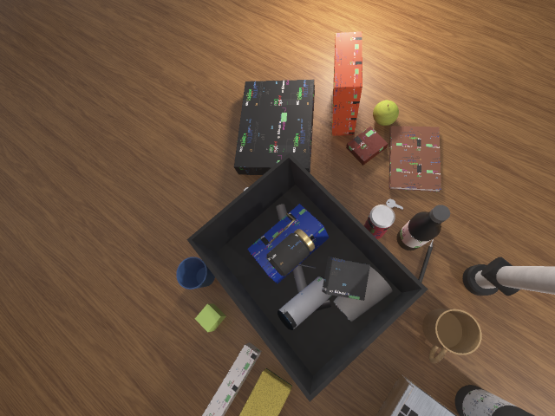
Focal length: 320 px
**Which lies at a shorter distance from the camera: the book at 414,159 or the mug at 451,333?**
The mug

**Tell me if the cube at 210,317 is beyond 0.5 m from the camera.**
Yep

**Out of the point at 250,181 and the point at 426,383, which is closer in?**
The point at 426,383

